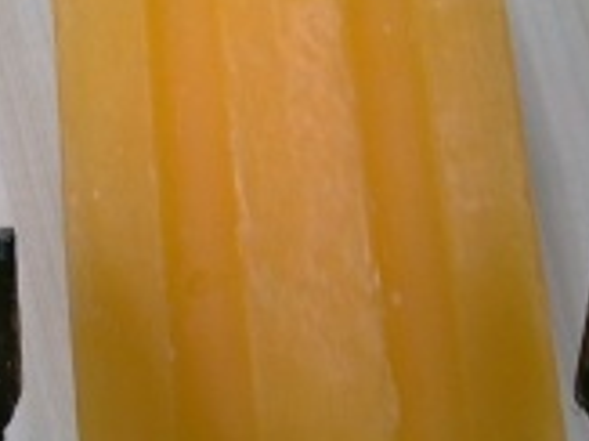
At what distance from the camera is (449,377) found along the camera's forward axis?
0.116m

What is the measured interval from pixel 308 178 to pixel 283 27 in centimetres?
2.3

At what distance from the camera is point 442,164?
0.389ft

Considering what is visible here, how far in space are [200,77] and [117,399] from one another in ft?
0.161

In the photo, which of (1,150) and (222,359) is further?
(1,150)

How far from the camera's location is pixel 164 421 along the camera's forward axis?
112mm

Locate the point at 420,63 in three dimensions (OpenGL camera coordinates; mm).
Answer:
(19, 24, -121)

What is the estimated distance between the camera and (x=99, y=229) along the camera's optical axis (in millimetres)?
114

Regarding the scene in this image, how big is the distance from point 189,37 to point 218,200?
25mm

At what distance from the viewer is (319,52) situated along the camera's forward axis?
0.119m

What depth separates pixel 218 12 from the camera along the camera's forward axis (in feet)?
0.390

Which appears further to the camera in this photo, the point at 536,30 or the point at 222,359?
the point at 536,30

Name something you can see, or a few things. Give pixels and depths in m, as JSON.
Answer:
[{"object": "toy", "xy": [298, 178], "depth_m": 0.117}]

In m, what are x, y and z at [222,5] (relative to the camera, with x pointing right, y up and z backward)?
(-0.011, 0.033, -0.119)

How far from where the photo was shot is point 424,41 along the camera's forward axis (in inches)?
4.76

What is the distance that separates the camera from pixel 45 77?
201 millimetres
